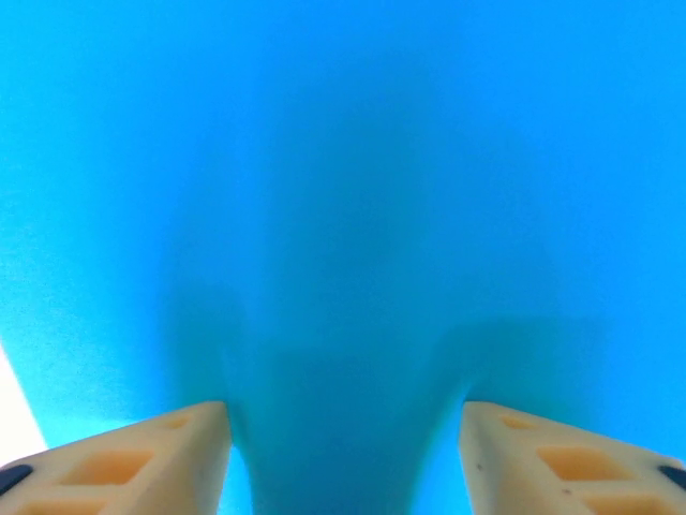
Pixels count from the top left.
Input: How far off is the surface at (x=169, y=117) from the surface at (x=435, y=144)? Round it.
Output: Just about 2in.
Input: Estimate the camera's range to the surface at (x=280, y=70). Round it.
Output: 3in from the camera.
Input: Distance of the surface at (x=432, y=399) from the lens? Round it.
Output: It's roughly 4in from the lens.
